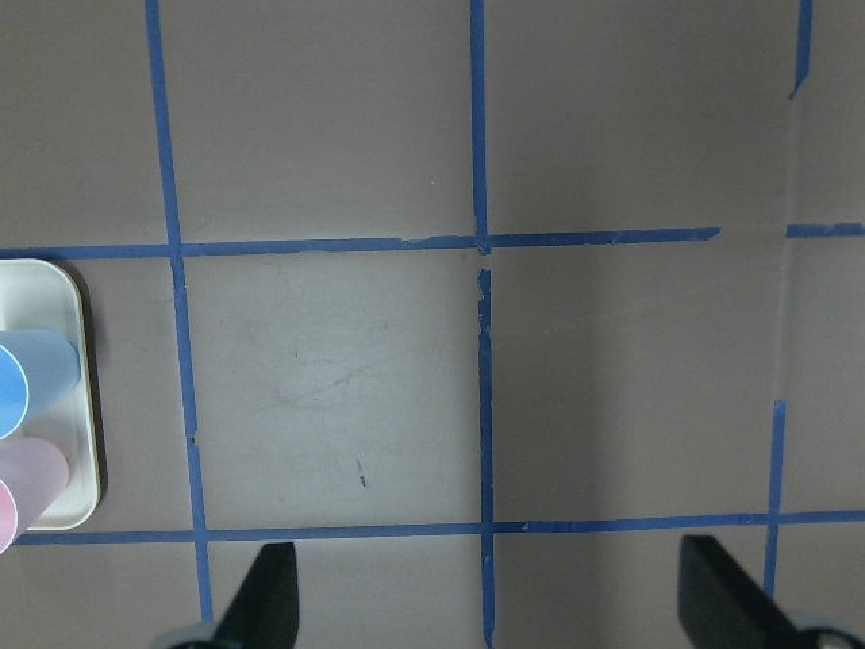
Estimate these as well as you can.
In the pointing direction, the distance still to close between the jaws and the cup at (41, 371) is 300 mm.
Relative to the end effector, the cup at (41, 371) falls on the left.
